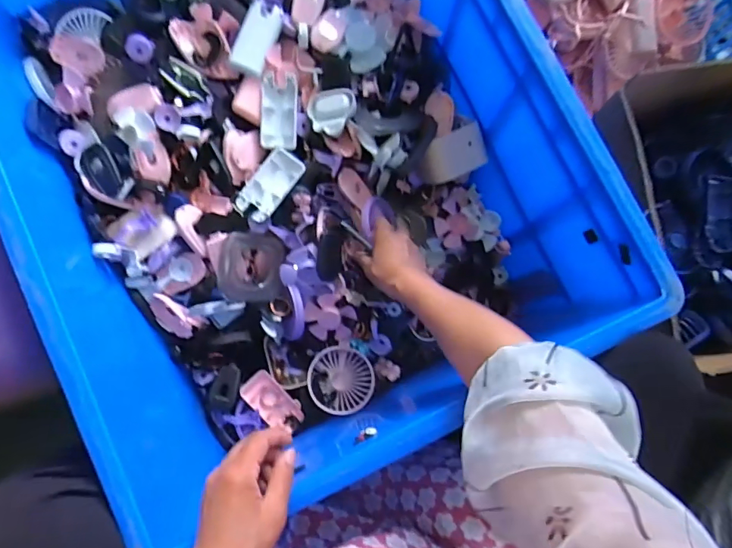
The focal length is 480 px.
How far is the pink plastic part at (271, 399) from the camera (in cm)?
65.8
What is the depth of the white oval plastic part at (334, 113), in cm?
61.5
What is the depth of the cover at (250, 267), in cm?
61.9
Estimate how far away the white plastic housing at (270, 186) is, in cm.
60.3
